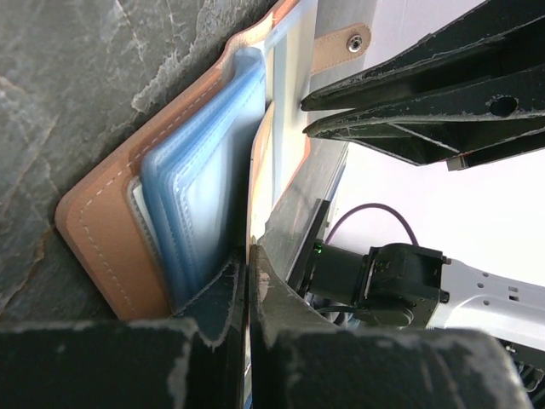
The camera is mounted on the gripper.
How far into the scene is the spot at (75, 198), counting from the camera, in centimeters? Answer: 6.5 cm
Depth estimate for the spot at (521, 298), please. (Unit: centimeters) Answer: 37.4 cm
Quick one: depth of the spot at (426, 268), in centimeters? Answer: 39.9 cm
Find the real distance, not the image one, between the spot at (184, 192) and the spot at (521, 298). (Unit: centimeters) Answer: 40.4 cm
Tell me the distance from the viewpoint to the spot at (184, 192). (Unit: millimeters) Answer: 85 mm
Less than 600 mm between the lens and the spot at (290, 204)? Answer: Yes
